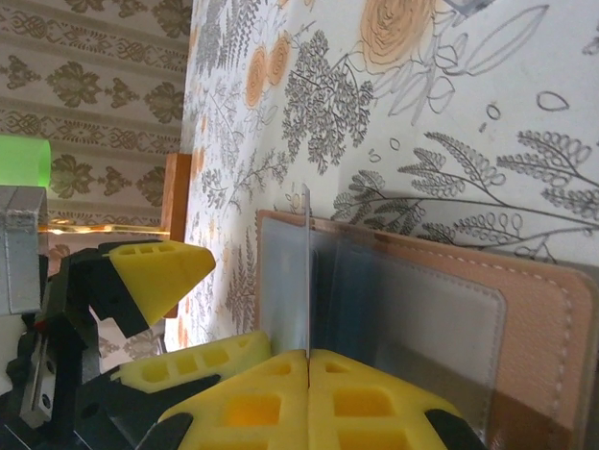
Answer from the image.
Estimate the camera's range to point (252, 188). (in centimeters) Maybe 24.0cm.
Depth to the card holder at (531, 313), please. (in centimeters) The camera is 7.0cm from the card holder at (531, 313).
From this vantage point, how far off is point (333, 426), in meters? 0.059m or so.
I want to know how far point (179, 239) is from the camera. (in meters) About 0.477m.
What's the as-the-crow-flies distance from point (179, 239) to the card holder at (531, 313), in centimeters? Roughly 45.2cm in a straight line.
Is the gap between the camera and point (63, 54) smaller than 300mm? Nope.
